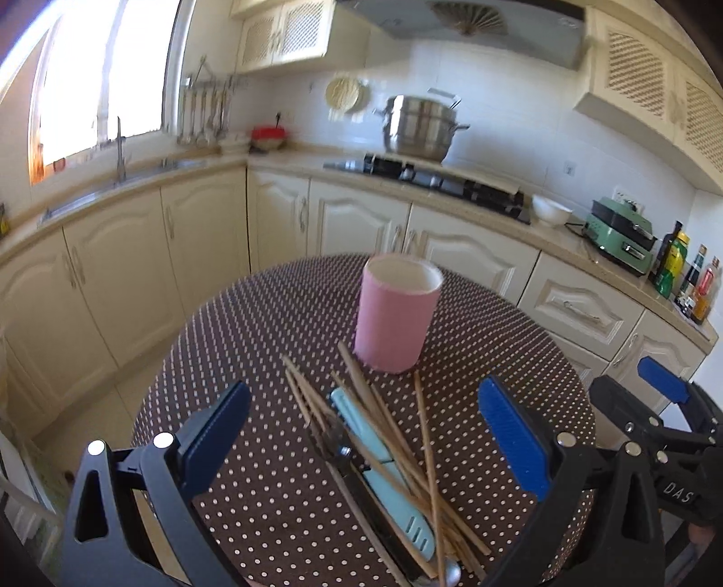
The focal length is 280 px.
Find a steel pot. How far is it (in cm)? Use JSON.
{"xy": [420, 127], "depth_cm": 87.8}
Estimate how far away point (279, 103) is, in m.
1.507
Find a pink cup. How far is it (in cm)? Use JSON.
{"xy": [387, 290], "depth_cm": 27.4}
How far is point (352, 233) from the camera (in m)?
1.000
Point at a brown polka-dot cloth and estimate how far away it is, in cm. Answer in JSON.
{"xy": [274, 508], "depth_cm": 17.3}
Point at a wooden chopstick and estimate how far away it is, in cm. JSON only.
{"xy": [418, 379], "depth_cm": 31.1}
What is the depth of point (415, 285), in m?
0.330
